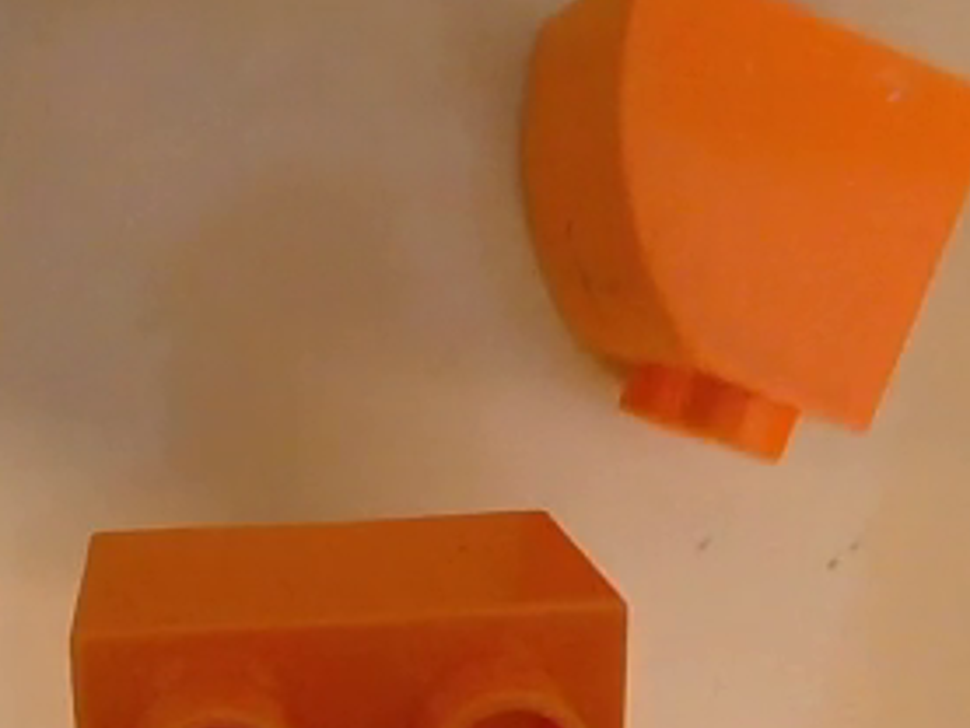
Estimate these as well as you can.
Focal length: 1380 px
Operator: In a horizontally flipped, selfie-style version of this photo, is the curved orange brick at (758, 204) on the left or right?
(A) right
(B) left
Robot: B
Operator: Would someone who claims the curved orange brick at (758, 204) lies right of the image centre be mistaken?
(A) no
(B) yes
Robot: A
